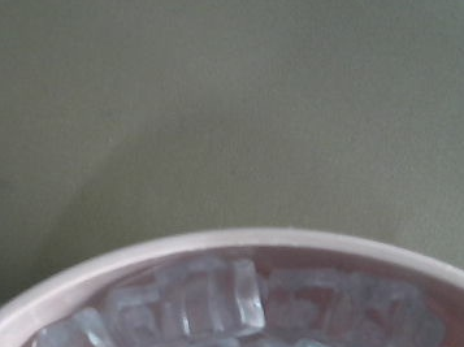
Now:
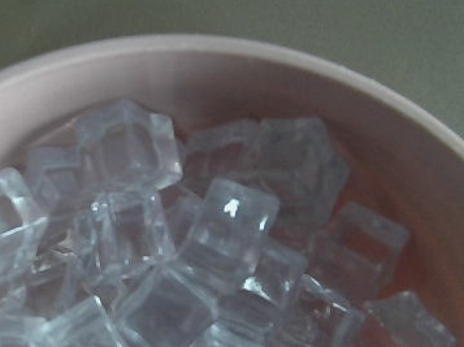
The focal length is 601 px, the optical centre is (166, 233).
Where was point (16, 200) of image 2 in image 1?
[94, 342]
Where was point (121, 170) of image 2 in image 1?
[202, 318]
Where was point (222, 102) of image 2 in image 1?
[310, 258]
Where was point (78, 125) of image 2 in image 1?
[159, 274]
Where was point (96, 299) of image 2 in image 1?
out of view
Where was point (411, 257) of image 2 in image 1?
out of view
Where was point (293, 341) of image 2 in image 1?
out of view
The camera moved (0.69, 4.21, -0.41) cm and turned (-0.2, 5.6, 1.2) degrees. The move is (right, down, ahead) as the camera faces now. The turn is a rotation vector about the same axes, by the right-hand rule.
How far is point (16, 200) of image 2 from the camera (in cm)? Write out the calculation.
Same point in image 1: (94, 342)
Lens distortion: small
Without the rotation = (94, 342) rotated by (0.2, -5.6, -1.2) degrees = (36, 344)
Parallax in y = 344 - 200 = 144 px
Pixels from centre = 344 - 233 = 111 px
Depth = (focal length * move down - pixels from centre * move ahead) / parallax = (601 * 4.21 - 111 * (-0.41)) / 144 = (2530.21 - (-45.51)) / 144 = 2575.72 / 144 = 17.9 cm
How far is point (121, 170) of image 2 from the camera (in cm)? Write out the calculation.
Same point in image 1: (202, 318)
Lens distortion: small
Without the rotation = (202, 318) rotated by (0.2, -5.6, -1.2) degrees = (145, 316)
Parallax in y = 316 - 170 = 146 px
Pixels from centre = 316 - 233 = 83 px
Depth = (focal length * move down - pixels from centre * move ahead) / parallax = (601 * 4.21 - 83 * (-0.41)) / 146 = (2530.21 - (-34.03)) / 146 = 2564.24 / 146 = 17.6 cm
